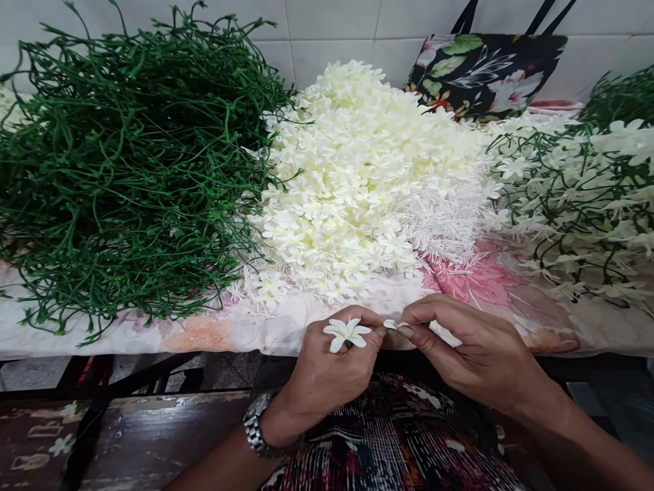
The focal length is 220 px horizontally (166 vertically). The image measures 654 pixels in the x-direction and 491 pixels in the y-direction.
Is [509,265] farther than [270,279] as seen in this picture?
Yes

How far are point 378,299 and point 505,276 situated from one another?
0.515 ft

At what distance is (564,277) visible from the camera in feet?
0.836

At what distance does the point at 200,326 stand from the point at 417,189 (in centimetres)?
30.5

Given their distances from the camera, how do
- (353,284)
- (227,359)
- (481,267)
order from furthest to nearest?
(227,359), (481,267), (353,284)

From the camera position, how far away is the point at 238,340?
8.65 inches

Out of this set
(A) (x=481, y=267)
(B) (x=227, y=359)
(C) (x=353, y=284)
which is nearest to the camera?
(C) (x=353, y=284)

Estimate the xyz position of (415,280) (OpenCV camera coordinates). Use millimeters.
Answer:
(104, 54, 254)

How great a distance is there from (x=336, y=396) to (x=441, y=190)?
0.862ft

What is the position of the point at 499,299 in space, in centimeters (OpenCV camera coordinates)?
(19.2, 7.9, 24.2)

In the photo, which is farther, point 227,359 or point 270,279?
point 227,359

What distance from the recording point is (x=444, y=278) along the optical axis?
0.251 meters

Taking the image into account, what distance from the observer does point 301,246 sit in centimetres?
23.4

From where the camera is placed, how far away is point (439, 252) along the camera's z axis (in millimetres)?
259

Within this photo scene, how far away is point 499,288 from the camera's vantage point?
0.249 m

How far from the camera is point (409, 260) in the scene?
0.797ft

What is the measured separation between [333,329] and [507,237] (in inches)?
11.09

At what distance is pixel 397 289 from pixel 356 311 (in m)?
0.092

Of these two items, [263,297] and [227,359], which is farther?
[227,359]

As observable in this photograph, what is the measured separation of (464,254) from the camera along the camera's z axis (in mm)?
261

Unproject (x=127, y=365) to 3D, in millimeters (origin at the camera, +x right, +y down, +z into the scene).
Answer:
(-886, 702, 942)

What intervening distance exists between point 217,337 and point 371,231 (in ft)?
0.739

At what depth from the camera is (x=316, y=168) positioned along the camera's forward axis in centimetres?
23.3
